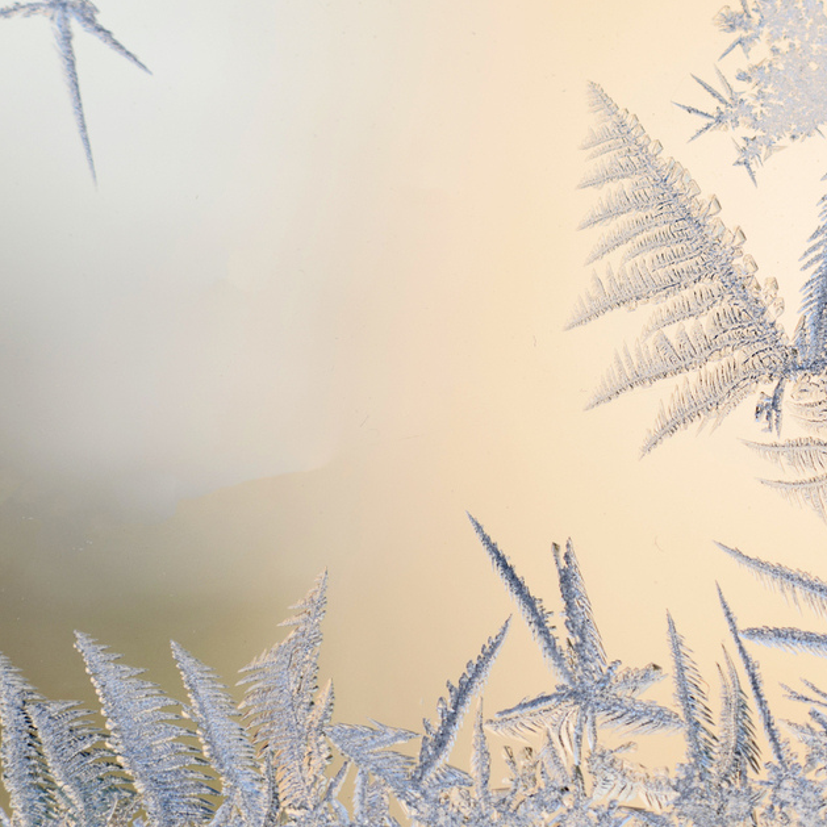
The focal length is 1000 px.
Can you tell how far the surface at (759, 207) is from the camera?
That's 6.8 centimeters.
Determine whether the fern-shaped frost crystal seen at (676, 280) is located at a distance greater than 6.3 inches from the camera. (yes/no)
no
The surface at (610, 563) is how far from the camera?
I'd estimate 6.8 centimeters.
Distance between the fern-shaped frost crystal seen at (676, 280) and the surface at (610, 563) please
~2.0 centimeters
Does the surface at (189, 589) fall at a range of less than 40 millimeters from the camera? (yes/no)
no
